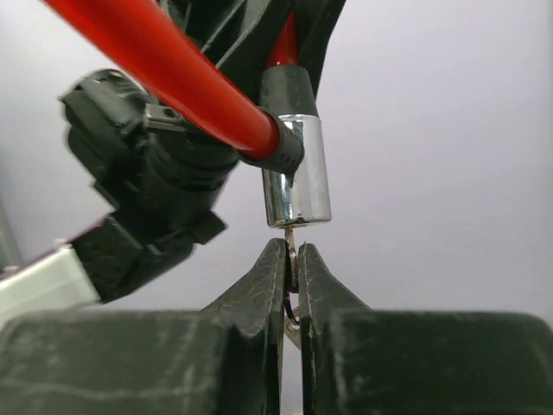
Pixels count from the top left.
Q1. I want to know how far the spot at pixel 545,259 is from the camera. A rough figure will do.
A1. Depth: 0.74 metres.

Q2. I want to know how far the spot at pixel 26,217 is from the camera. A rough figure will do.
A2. Depth: 0.62 metres.

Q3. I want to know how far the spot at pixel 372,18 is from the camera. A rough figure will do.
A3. Depth: 0.62 metres.

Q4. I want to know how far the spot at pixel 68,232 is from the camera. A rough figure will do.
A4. Depth: 0.63 metres.

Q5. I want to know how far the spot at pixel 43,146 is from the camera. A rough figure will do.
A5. Depth: 0.60 metres.

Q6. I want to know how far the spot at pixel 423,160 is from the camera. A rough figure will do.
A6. Depth: 0.67 metres.

